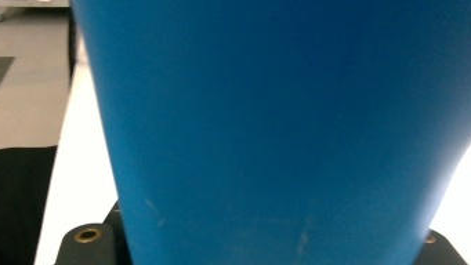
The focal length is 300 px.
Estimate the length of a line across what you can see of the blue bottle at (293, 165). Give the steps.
Real span ≈ 5.5 cm
Endpoints: (112, 165), (456, 165)
Span in pixels = 456 − 112 = 344 px
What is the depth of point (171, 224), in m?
0.052
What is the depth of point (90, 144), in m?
0.284
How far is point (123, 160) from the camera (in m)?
0.049
